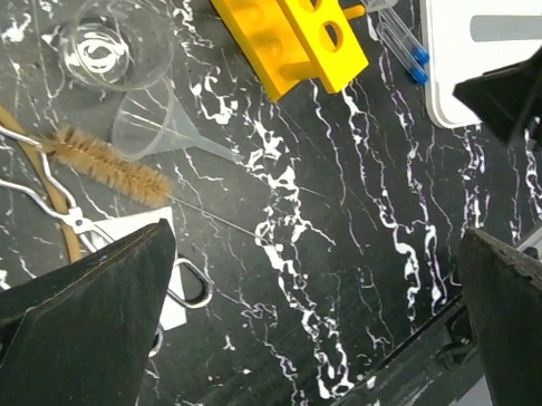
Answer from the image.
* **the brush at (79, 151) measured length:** 8.6 cm.
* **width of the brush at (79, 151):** 2.4 cm.
